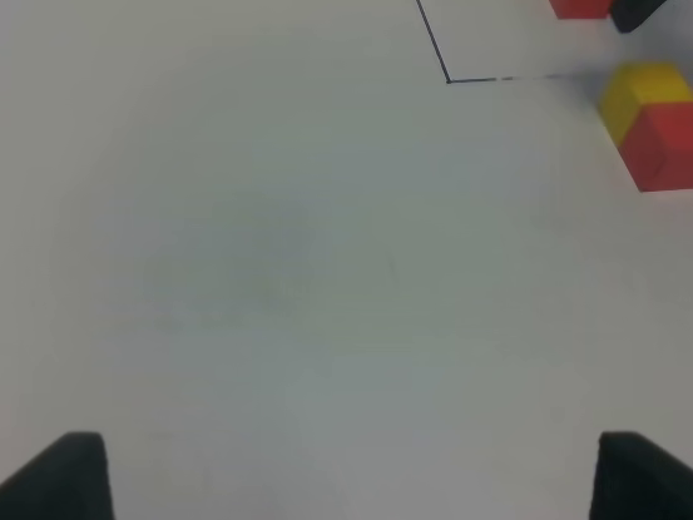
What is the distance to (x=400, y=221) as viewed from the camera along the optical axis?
45.7 centimetres

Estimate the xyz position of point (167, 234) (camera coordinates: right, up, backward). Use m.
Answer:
(-0.103, 0.014, -0.435)

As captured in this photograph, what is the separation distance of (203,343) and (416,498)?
0.432 feet

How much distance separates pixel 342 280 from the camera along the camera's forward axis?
16.75 inches

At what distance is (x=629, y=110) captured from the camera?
495 mm

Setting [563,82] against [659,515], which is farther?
[563,82]

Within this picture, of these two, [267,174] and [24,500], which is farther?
[267,174]

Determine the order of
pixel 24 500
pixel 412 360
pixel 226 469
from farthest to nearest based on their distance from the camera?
pixel 412 360
pixel 226 469
pixel 24 500

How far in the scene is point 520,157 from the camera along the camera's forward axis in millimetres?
500

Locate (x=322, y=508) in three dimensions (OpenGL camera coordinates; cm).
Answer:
(-1.1, -11.2, -34.3)

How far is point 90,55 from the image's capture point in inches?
20.74

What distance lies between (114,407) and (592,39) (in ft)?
1.438

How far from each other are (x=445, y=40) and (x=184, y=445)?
0.361 metres

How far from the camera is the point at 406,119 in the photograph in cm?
51.4

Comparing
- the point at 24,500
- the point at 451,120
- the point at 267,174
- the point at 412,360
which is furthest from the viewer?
the point at 451,120

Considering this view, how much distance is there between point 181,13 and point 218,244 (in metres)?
0.223

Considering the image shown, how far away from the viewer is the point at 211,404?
1.217ft

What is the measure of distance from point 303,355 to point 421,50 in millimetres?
274

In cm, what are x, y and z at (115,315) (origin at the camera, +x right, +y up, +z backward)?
(-12.1, -2.9, -39.8)

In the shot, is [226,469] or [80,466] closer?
[80,466]

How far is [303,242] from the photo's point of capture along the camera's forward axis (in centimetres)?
44.0

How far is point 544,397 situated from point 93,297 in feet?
0.791

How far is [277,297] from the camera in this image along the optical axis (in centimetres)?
41.4
